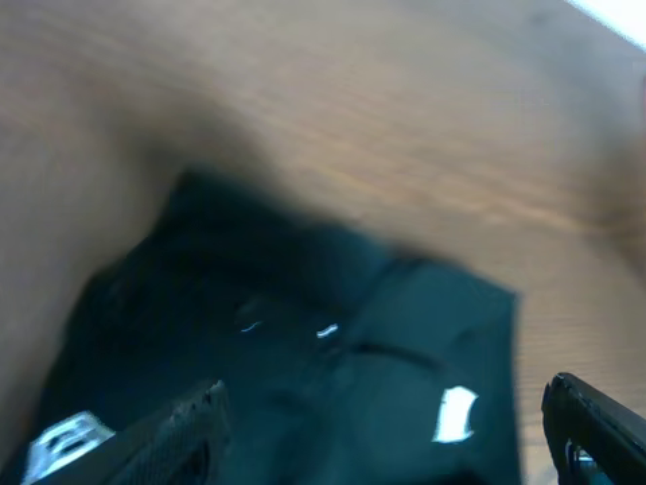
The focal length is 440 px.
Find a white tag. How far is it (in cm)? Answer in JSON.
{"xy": [458, 398], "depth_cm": 27.3}
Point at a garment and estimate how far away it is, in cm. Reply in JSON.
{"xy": [347, 334], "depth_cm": 24.7}
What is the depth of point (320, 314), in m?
0.243
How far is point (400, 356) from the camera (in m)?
0.259
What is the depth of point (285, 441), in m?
0.215
